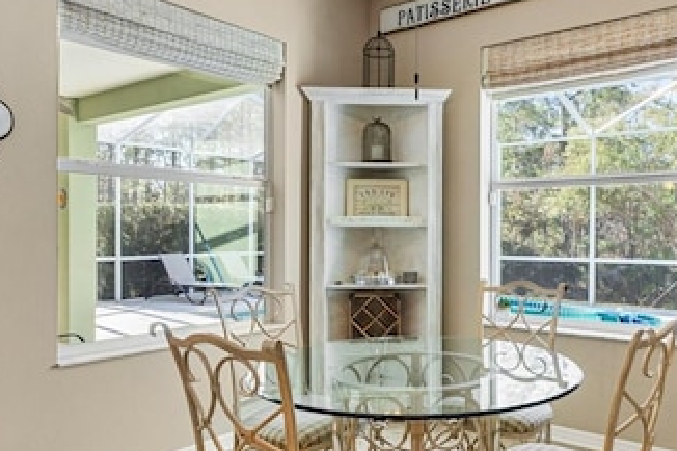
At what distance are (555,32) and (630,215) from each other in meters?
1.11

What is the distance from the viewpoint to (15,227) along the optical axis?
2.60 m

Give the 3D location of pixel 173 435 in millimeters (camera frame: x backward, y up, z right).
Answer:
(-3119, -1066, -809)

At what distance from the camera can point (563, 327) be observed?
10.3ft

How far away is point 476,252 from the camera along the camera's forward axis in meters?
3.53

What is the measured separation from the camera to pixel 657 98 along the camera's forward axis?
9.49 feet

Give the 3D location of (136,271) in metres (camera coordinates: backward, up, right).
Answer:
(-3.14, -0.23, -0.99)

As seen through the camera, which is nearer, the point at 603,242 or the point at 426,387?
the point at 426,387

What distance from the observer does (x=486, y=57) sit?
347 cm

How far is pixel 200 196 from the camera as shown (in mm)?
3411

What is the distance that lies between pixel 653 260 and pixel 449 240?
1225mm

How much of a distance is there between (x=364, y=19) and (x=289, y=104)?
3.20ft

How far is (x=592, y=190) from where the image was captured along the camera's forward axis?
3.13 meters

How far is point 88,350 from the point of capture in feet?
9.52

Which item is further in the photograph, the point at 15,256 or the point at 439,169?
the point at 439,169

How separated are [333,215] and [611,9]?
199 centimetres

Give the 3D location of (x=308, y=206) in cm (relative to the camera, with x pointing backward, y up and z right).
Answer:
(-378, 12, -16)

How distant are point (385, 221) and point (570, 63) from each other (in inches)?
55.9

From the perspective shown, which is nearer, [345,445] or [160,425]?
[345,445]

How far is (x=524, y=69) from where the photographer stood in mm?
3282

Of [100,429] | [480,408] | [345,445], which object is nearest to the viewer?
[480,408]

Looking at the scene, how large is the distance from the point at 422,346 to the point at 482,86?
1.79 meters

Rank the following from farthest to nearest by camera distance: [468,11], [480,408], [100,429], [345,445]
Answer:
[468,11] → [100,429] → [345,445] → [480,408]
